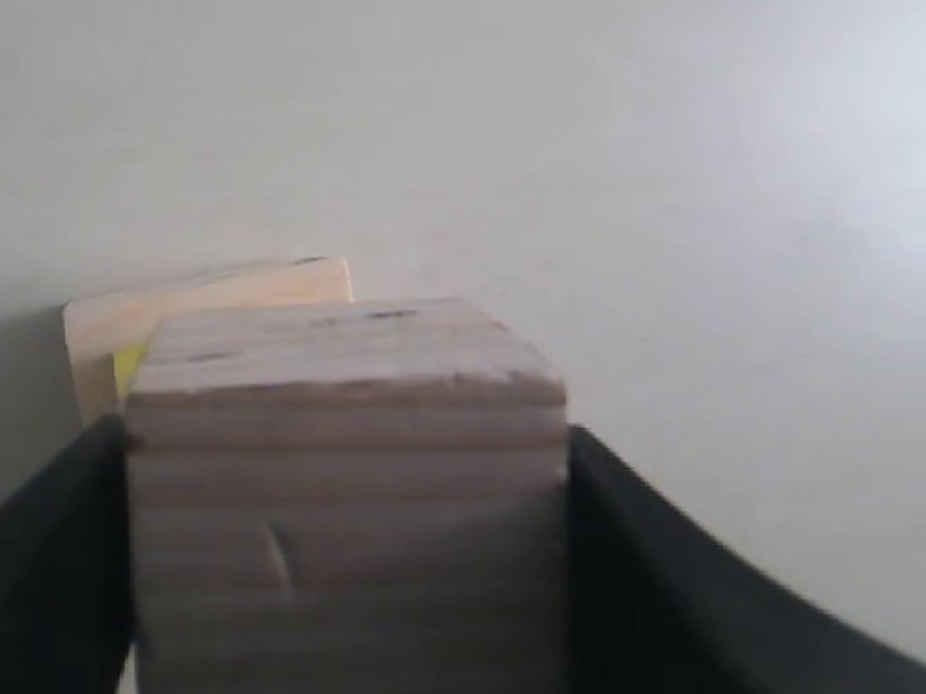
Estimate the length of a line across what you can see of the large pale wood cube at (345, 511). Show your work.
Actual size: about 4.9 cm
Edge pixels: (133, 511), (562, 511)
Size in pixels = 562 - 133 = 429 px
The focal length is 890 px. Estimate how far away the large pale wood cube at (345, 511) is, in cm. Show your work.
Depth = focal length * actual size / size in pixels = 890 * 4.9 / 429 = 10.2 cm
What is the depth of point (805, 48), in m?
0.402
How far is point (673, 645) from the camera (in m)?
0.077
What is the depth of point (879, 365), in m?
0.411
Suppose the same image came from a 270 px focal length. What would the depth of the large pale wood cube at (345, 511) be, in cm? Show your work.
Depth = focal length * actual size / size in pixels = 270 * 4.9 / 429 = 3.1 cm
